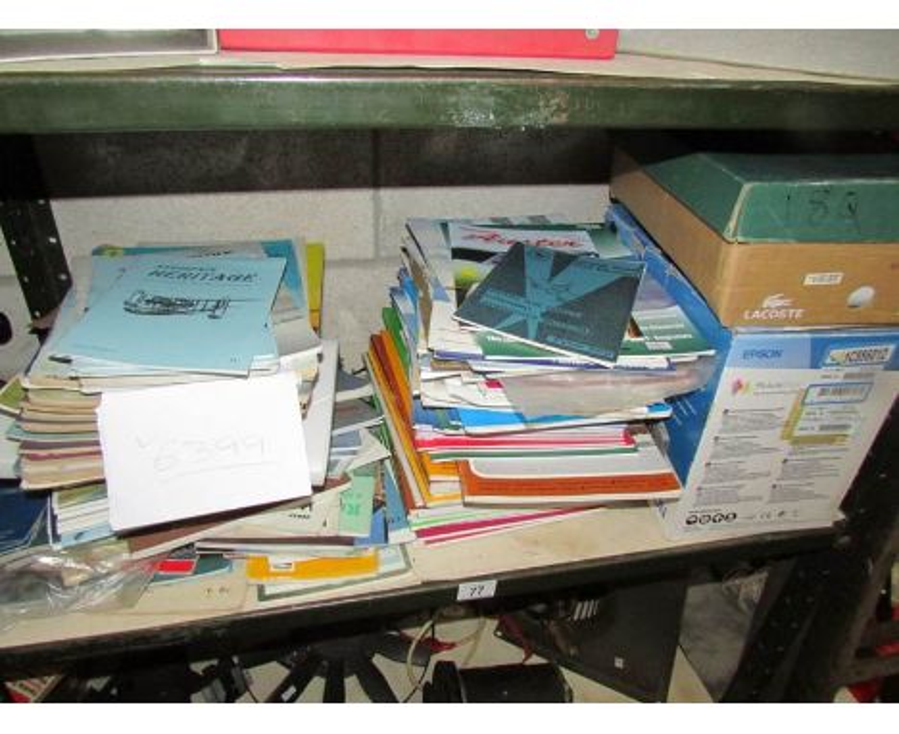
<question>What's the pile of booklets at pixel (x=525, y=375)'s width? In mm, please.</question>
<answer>338mm</answer>
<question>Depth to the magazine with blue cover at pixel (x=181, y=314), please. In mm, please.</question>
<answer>667mm</answer>
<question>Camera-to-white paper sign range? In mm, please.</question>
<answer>622mm</answer>
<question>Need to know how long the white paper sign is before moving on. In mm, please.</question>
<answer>171mm</answer>
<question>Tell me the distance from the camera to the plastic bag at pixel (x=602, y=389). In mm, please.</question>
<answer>690mm</answer>
